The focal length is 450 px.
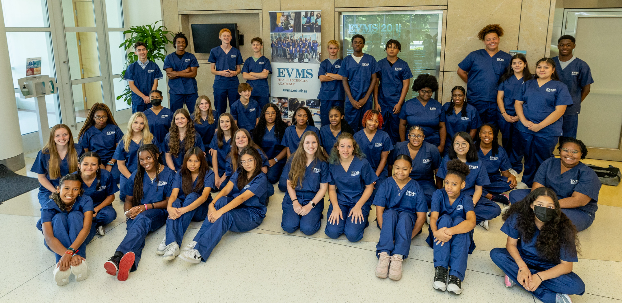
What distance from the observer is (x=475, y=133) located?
183 inches

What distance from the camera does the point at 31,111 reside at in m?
6.46

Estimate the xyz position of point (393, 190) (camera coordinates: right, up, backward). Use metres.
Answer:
(0.60, -0.29, -3.29)

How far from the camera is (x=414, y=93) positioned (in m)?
5.71

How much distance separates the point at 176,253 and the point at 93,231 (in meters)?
0.68

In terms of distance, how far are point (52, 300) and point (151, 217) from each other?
87cm

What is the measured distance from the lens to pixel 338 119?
4.39 m

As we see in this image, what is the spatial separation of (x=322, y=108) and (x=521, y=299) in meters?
3.48

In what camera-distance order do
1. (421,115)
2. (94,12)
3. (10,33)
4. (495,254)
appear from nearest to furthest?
(495,254) → (421,115) → (10,33) → (94,12)

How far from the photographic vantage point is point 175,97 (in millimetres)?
5965

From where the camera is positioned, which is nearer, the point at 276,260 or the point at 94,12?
the point at 276,260

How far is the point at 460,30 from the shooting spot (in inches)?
204

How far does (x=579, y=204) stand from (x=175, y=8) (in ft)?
18.5

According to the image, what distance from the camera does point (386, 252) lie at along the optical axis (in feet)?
9.73

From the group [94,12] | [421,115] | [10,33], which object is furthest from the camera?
[94,12]

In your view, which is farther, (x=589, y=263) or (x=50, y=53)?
(x=50, y=53)

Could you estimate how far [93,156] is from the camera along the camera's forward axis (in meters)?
3.43

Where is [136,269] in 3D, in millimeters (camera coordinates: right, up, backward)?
(-1151, -782, -2969)

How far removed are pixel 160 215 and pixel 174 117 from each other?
1.27 m

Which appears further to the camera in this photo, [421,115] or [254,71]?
[254,71]

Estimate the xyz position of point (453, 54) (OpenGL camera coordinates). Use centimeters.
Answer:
(167, 114, -527)

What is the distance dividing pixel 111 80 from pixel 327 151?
14.5 feet

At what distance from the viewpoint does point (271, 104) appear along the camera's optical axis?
473 cm
